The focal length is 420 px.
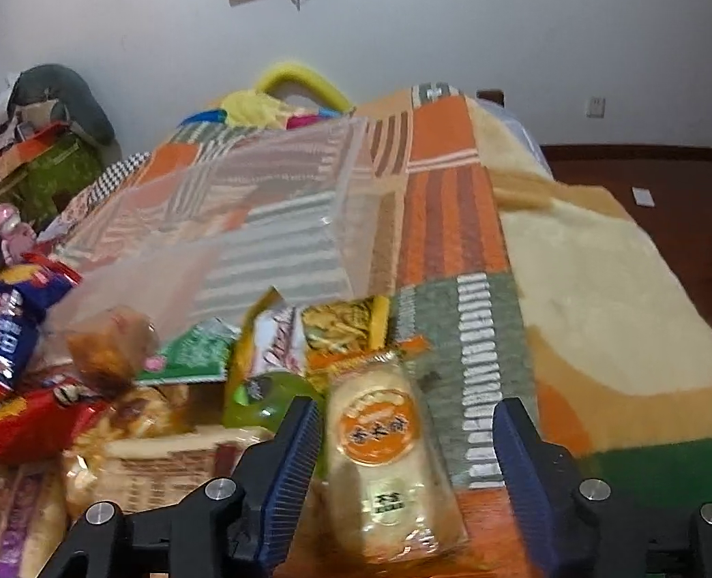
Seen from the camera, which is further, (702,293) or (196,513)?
(702,293)

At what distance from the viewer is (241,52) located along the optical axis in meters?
1.44

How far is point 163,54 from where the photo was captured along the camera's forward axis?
1.43 meters

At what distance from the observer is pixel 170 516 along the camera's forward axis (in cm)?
7.1

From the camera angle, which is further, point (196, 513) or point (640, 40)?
point (640, 40)

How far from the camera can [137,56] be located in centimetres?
141.7

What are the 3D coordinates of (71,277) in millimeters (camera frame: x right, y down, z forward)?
(-182, -10, 224)

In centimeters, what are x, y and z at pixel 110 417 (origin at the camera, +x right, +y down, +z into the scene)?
(-12.6, 6.2, 18.0)

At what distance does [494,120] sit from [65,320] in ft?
1.95

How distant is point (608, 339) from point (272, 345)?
6.31 inches

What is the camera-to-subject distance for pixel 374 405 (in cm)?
14.9

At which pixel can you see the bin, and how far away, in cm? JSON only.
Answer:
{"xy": [252, 210], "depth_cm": 39.5}

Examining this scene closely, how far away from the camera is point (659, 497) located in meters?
0.11

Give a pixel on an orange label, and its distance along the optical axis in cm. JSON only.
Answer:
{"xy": [379, 455], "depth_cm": 13.3}

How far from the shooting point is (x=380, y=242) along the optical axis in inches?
11.45

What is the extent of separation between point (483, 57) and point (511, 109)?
0.834 feet

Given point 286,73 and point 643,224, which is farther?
point 286,73

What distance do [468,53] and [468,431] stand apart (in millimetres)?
1619

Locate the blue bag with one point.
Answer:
[17,319]

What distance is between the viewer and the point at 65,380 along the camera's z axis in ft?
0.63
